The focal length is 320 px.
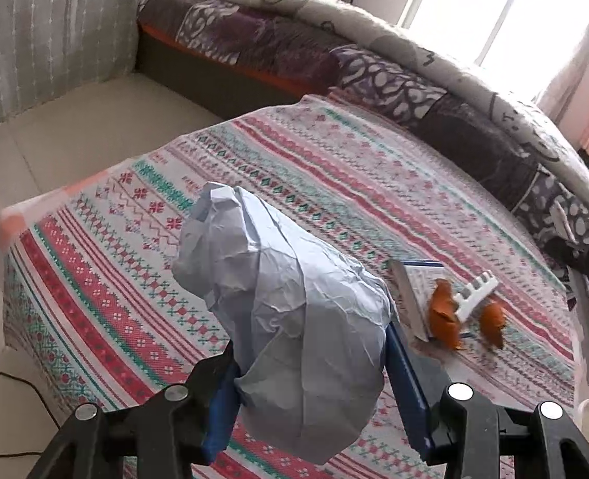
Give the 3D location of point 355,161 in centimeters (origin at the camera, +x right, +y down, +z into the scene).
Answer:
(8.6, -11.3, 44.5)

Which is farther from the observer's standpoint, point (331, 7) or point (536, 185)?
point (331, 7)

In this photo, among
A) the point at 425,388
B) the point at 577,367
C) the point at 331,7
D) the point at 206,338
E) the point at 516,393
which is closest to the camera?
the point at 425,388

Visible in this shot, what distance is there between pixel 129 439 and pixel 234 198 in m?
0.080

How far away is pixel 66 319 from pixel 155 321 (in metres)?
0.077

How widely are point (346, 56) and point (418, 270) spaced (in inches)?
22.52

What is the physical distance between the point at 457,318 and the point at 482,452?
245 mm

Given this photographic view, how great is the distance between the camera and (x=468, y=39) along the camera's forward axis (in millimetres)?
1943

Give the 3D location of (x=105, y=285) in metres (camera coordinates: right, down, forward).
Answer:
(-0.155, 0.036, 0.227)

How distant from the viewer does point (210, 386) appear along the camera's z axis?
0.078 m

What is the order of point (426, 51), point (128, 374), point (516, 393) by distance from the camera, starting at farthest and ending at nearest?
point (426, 51)
point (516, 393)
point (128, 374)

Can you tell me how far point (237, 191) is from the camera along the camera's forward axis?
0.363 feet

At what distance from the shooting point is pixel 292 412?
0.282 feet

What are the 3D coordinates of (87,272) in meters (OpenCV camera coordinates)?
(-0.176, 0.026, 0.229)

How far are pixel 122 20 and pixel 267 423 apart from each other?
4.455 ft

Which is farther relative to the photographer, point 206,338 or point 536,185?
point 536,185

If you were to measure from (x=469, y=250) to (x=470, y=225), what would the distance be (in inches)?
2.16

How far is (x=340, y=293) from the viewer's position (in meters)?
0.097

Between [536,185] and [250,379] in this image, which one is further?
[536,185]

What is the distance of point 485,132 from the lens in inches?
21.85

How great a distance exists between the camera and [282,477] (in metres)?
0.169

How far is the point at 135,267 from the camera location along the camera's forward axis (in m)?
0.247

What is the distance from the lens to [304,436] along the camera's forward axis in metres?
0.089
